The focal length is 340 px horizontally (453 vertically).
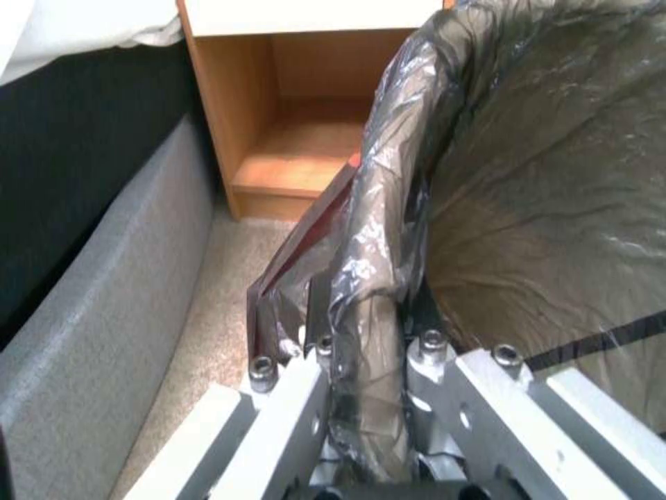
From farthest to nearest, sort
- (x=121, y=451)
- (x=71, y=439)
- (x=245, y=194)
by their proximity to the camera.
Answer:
(x=245, y=194) → (x=121, y=451) → (x=71, y=439)

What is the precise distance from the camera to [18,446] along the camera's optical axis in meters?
0.31

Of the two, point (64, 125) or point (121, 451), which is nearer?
point (64, 125)

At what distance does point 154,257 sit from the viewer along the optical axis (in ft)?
1.59

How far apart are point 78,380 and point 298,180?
16.40 inches

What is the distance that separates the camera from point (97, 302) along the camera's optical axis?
1.268ft

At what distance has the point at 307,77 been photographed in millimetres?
818

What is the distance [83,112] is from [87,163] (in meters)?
0.04

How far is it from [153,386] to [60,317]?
17.4 centimetres

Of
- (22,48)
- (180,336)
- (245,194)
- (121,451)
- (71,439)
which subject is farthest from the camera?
(245,194)

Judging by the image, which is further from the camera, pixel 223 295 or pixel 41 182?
pixel 223 295

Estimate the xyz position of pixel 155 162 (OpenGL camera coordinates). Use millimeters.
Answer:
(-256, 96, -499)

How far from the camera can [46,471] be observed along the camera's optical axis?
33.9 centimetres

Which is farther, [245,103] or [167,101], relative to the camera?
[245,103]

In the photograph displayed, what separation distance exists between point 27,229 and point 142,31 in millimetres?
228

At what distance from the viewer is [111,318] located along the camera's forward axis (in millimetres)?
408

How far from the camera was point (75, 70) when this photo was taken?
14.29 inches

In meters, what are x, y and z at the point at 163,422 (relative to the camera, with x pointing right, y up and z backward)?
(-0.237, -0.182, -0.482)

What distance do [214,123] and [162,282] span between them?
229 millimetres

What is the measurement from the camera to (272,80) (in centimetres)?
79.7

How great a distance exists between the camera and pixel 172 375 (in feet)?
1.72

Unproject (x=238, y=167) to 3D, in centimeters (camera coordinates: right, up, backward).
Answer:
(-18.5, 12.7, -69.2)

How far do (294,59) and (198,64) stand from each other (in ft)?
1.01
